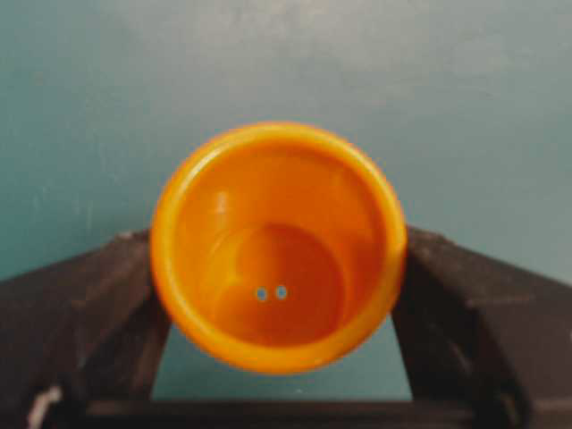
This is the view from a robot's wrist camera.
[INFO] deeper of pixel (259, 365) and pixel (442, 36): pixel (442, 36)
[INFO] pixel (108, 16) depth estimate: 280 millimeters
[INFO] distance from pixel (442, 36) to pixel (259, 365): 205 millimeters
